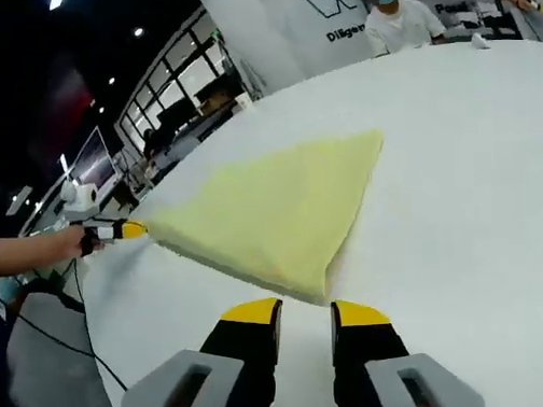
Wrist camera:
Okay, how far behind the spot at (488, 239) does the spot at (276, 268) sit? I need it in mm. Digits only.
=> 86
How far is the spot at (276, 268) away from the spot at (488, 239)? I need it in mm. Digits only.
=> 163
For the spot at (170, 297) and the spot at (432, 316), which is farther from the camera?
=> spot at (170, 297)
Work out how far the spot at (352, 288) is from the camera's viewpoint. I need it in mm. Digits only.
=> 135
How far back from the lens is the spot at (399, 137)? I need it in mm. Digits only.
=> 232
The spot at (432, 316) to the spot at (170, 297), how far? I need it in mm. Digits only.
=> 249
